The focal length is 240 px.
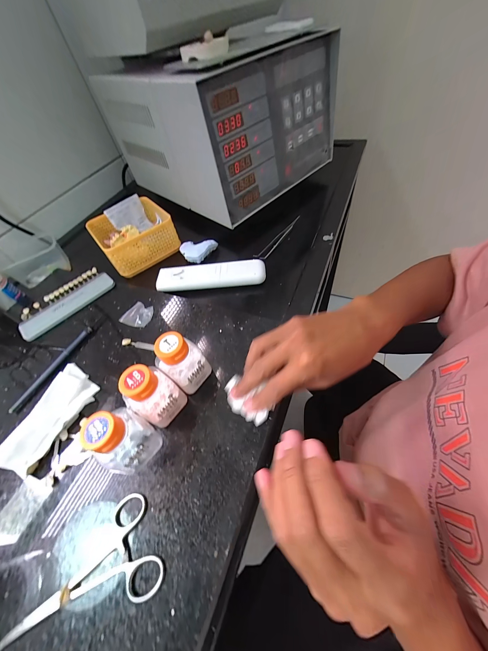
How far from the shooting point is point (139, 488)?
0.223m

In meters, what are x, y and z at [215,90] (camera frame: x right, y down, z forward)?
(-0.038, -0.320, 0.323)

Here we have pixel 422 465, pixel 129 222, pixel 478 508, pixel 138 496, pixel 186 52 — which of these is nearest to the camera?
pixel 478 508

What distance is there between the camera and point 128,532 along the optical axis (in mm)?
204

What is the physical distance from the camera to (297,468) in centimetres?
14.3

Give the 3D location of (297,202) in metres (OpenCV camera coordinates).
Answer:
(0.117, -0.272, 0.524)

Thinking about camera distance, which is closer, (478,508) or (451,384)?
(478,508)

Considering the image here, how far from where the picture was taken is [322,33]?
1.285ft

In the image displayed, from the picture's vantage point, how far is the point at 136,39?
1.133 ft

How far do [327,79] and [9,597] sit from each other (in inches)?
31.27

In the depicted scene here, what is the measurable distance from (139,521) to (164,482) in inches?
1.31

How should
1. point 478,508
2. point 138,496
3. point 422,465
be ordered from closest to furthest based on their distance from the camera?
point 478,508 < point 138,496 < point 422,465

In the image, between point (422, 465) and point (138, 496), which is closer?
point (138, 496)

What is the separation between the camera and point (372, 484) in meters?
0.139

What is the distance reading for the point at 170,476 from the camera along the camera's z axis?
227 millimetres

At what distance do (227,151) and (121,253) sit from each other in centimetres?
24.3

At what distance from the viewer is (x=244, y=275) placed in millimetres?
378

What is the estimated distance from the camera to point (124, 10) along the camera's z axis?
33.9 centimetres

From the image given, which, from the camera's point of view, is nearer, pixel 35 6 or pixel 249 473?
pixel 249 473

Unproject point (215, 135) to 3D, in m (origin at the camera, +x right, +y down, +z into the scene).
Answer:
(-0.042, -0.283, 0.353)

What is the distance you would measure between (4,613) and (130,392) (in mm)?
190

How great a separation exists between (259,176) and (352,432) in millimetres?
503

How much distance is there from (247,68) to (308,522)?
515mm
